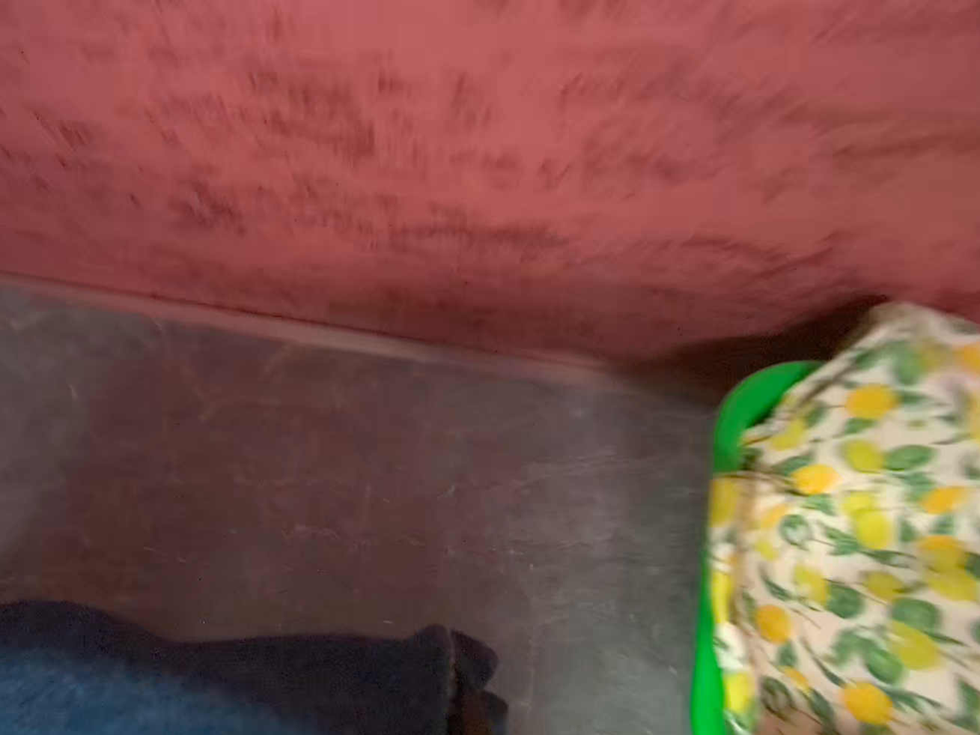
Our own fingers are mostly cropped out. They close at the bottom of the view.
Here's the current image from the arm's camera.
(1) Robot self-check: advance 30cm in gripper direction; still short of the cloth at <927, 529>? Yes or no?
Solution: No.
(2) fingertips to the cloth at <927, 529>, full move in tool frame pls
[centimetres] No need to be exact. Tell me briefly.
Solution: It's 31cm right, 10cm down and 18cm forward.
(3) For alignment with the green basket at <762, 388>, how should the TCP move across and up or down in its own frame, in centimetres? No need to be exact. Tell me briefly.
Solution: Move the gripper 22cm right and 3cm down.
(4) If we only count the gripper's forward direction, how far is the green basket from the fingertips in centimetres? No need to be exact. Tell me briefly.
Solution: That'd be 23cm.
